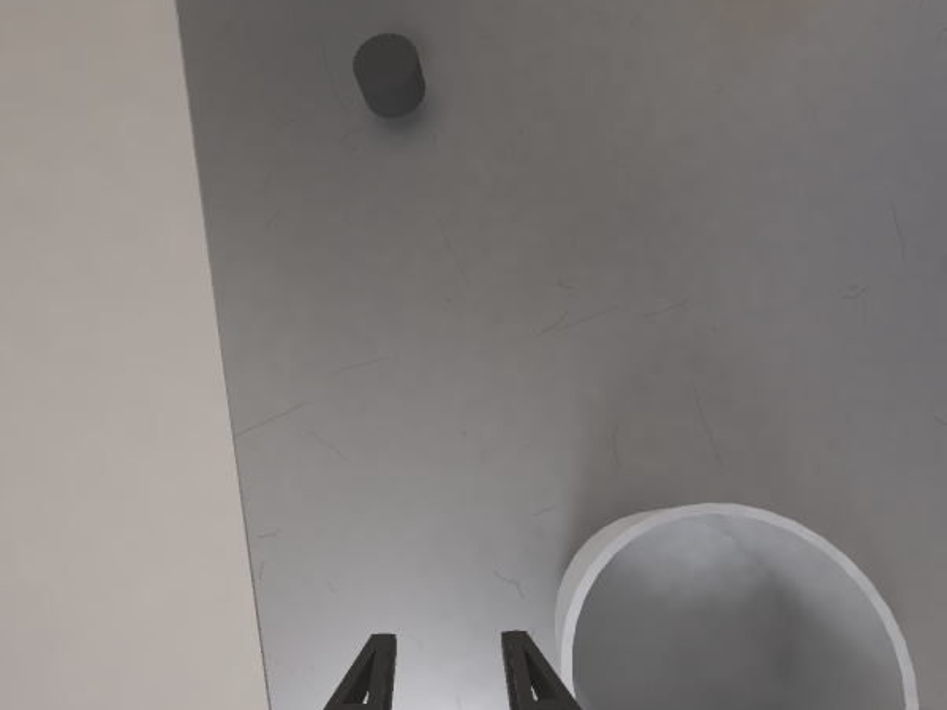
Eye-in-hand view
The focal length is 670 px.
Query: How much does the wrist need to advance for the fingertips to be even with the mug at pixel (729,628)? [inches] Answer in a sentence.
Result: Looking down the gripper's axis, the fingertips are behind the mug at pixel (729,628) by 4 inches.
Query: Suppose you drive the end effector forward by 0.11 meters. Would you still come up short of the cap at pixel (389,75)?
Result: yes
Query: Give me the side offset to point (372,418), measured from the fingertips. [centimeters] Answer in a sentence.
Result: The left/right gap between the gripper fingers and point (372,418) measures 3 centimeters to the left.
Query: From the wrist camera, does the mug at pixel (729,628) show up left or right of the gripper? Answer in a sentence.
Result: The lateral correction needed for the mug at pixel (729,628) is to the right.
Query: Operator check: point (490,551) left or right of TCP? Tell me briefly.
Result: In this image, point (490,551) sits on the gripper's right.
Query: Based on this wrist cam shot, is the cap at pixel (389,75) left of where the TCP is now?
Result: yes
